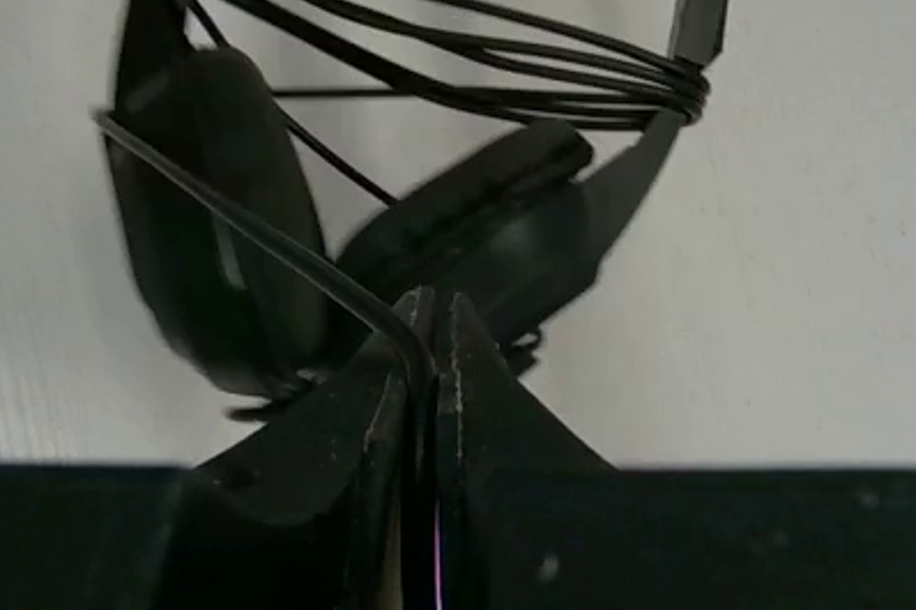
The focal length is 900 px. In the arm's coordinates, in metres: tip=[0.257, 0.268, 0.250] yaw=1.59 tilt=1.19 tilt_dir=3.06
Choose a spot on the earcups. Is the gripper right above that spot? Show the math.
Earcups: at (486, 226)
Where the gripper would land: (307, 411)
Gap right in the image ≈ 0.025 m
Gap up in the image ≈ 0.033 m
Image right, in the arm's axes = (cos(yaw), sin(yaw)) = (cos(1.59), sin(1.59)) = (-0.019, 1.000)
Image up, in the arm's axes = (-sin(yaw), cos(yaw)) = (-1.000, -0.019)
Move = gap right × image right + gap up × image up = 0.025 × (-0.019, 1.000) + 0.033 × (-1.000, -0.019) = (-0.033, 0.024) m
Target = tip + move = (0.257, 0.268) + (-0.033, 0.024) = (0.224, 0.292) m
Length of the move = √((-0.033)² + 0.024²) = 0.041 m
Lined up (within 0.02 m)? 0.041 ≥ 0.02, so no
